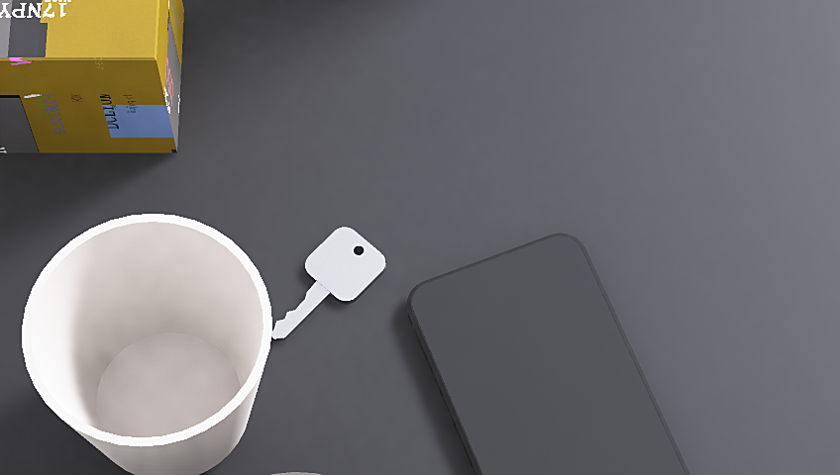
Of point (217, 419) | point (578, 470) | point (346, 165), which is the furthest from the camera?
point (346, 165)

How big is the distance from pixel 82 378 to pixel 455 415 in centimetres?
13.6

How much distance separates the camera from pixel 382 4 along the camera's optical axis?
0.953 meters

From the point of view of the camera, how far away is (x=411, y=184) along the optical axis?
0.921 meters

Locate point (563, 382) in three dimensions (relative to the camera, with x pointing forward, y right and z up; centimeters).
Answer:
(88.0, 5.3, -5.3)

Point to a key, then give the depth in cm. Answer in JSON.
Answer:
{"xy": [335, 276], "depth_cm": 90.2}

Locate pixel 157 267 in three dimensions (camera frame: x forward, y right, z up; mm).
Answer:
(856, -94, -11)

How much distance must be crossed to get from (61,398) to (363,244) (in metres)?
0.140

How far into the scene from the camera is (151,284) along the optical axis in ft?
2.836

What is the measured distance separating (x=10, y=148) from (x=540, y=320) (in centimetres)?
21.5

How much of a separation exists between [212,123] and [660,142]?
0.174 m

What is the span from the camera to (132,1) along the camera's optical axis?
0.866m

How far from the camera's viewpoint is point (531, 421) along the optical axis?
87.4 centimetres

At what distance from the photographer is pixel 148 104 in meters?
0.888

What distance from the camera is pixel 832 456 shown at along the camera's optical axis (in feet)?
2.875

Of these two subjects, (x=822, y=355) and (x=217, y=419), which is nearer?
(x=217, y=419)

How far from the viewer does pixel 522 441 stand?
2.856 feet

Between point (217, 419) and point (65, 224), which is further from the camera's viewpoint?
point (65, 224)
